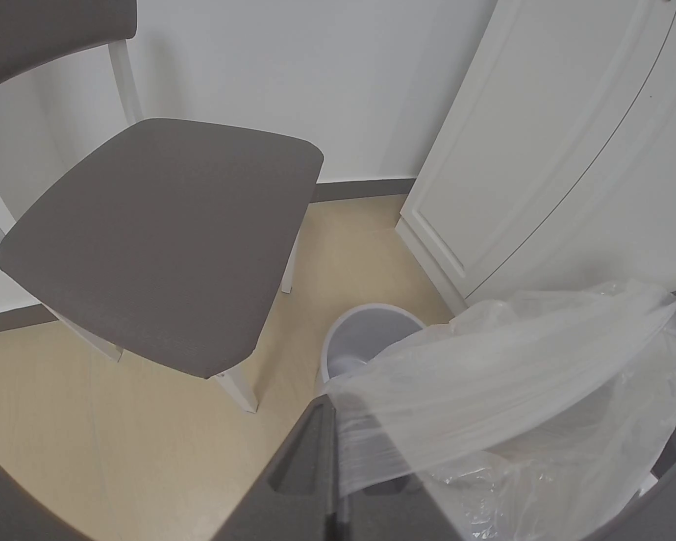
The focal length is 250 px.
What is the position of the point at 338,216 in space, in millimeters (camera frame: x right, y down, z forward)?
(0, -212, 971)

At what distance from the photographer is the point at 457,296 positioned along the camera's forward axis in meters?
0.78

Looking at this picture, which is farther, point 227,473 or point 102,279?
point 227,473

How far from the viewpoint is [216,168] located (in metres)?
0.30

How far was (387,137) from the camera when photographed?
87.0 cm

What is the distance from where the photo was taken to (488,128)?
532mm

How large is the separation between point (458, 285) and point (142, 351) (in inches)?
31.36

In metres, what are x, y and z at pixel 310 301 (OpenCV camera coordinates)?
(-0.079, 0.090, 0.722)

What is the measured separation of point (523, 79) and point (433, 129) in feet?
1.75

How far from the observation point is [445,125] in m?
0.65

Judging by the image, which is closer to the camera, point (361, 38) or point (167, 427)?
point (167, 427)

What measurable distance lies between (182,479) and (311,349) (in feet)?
1.42

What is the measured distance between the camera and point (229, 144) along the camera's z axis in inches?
13.36

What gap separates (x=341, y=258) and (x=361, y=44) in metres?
0.66

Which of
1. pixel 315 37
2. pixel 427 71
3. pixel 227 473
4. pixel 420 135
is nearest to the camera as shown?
pixel 227 473

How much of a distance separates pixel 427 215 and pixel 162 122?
0.77 meters

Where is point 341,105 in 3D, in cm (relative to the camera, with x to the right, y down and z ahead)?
(1.4, -51.2, 69.7)

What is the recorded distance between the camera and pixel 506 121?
48.3cm

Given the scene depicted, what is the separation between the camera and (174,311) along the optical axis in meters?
0.18

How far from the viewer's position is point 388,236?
96.9 centimetres

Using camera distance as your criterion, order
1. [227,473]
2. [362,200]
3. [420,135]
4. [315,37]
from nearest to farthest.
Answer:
[227,473], [315,37], [420,135], [362,200]

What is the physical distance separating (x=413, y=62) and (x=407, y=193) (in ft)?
2.00

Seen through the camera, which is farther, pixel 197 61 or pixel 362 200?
pixel 362 200
